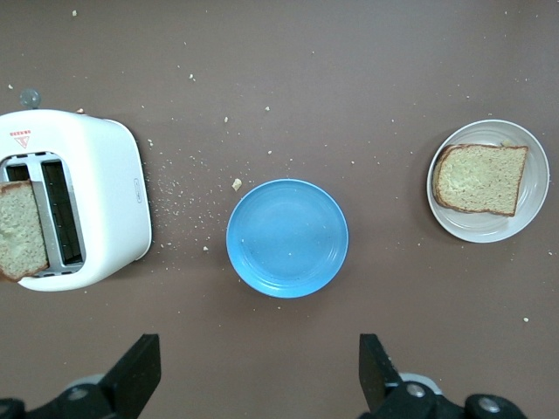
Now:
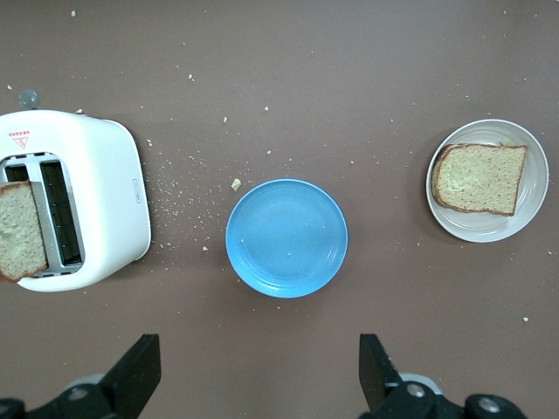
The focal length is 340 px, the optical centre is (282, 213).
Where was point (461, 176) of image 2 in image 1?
[462, 177]
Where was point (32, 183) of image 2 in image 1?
[33, 183]
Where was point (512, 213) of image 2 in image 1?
[512, 213]
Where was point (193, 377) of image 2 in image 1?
[193, 377]
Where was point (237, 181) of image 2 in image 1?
[237, 181]
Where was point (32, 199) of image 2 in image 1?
[33, 198]
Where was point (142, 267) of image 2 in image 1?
[143, 267]
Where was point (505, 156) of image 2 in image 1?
[505, 157]
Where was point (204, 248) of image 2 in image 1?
[205, 248]
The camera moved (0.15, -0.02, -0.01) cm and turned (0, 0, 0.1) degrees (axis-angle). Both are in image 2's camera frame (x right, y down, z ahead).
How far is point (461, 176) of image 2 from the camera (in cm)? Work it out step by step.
In image 1: (462, 177)
Lens distortion: small
Corrected for the turn = (462, 177) rotated by (0, 0, -0.1) degrees = (462, 177)
Disparity in x = 462 - 461 = 1 px, too small to triangulate
Depth by eye ≈ 54.0 cm
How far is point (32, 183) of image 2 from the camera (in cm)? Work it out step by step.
In image 1: (33, 183)
Lens distortion: small
Corrected for the turn = (33, 183) rotated by (0, 0, -0.1) degrees = (33, 183)
Disparity in x = 33 - 32 = 1 px, too small to triangulate
Depth by eye ≈ 40.2 cm
